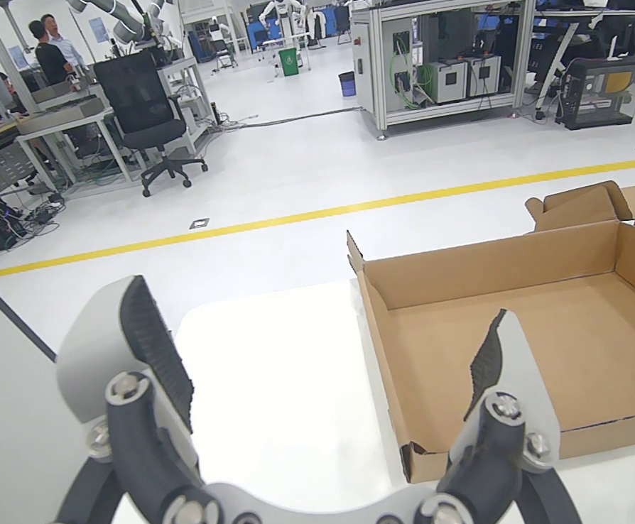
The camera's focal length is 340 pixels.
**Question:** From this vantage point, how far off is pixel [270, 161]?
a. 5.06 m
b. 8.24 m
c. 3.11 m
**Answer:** c

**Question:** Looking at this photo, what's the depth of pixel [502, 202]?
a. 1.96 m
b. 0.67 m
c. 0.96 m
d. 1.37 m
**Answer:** a

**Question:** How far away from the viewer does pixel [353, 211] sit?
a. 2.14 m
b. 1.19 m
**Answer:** a

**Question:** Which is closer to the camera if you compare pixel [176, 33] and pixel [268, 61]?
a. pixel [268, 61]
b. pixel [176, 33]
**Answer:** b

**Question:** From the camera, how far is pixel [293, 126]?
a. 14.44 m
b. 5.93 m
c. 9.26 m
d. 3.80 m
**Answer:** d

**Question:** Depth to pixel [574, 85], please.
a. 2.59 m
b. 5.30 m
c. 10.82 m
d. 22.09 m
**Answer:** a

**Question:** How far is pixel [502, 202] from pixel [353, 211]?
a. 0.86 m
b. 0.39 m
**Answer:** a

